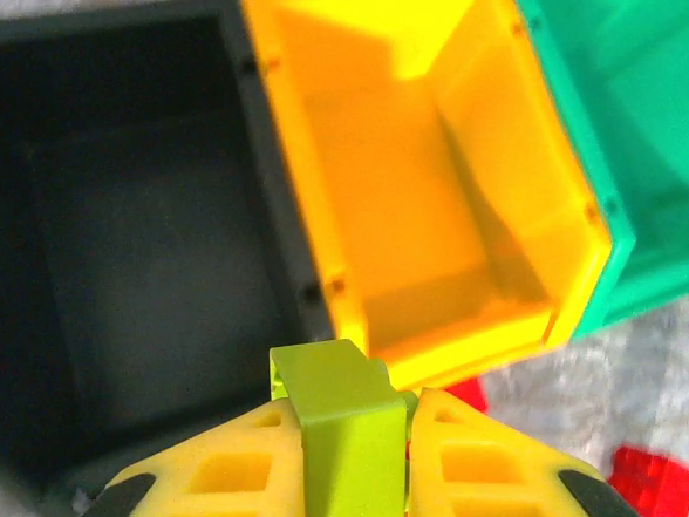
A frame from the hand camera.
pixel (558, 398) camera depth (inches):
10.2
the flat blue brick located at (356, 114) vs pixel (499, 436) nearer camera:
Not visible.
the black bin located at (117, 204) z-depth (inches):
8.9
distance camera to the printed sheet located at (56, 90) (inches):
Not visible.
pixel (334, 293) z distance from camera (inches):
6.4
sensor-to-lime green brick distance (inches):
2.8
